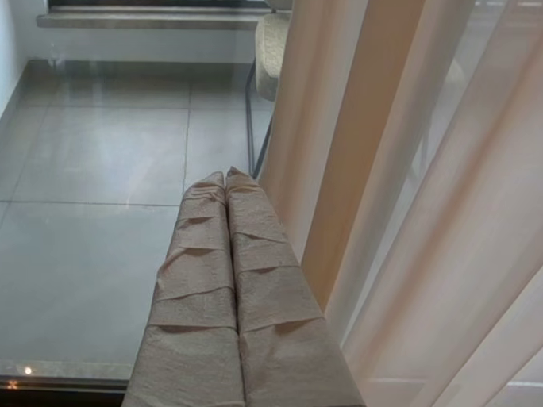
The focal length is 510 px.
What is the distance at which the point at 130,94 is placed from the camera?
6.368 ft

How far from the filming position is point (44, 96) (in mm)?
1874

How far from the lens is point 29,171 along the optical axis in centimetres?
161.5

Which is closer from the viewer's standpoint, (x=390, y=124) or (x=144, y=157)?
(x=390, y=124)

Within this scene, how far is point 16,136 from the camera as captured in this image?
1719mm

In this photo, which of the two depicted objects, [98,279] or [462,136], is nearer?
[462,136]

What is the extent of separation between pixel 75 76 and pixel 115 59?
17.6cm

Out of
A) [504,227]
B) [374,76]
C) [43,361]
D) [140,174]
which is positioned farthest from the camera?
[140,174]

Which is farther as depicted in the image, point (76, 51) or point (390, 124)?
point (76, 51)

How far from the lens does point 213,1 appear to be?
1.985 metres

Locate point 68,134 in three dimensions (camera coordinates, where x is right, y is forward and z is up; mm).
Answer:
(-726, 1757, 249)

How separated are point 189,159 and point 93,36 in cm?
67.1

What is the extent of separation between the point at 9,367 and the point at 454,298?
1.022m

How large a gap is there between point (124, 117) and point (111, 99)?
0.368 feet

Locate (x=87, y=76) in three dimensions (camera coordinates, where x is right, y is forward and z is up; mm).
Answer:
(-737, 1980, 512)

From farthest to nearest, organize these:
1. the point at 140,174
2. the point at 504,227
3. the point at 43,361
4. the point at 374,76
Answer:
1. the point at 140,174
2. the point at 43,361
3. the point at 504,227
4. the point at 374,76

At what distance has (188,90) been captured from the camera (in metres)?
1.994

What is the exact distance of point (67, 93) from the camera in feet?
6.249

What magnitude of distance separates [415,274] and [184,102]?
4.798ft

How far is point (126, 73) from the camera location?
2.019 meters

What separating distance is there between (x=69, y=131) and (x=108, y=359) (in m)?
0.906

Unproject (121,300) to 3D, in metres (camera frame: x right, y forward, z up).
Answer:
(-0.409, 1.355, -0.266)

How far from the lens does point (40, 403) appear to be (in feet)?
3.603
